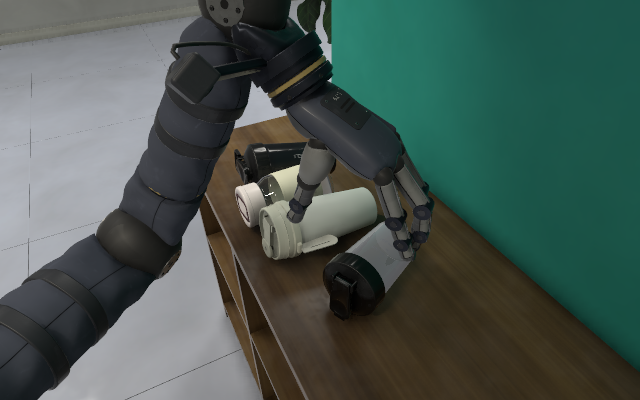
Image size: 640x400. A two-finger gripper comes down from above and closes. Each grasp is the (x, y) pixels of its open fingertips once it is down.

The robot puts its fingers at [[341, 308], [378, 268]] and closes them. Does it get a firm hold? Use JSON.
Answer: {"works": true}

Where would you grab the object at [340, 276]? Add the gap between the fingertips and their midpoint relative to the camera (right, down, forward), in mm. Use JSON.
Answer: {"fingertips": [[321, 290], [383, 273]], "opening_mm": 90, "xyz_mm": [45, 109, 577]}

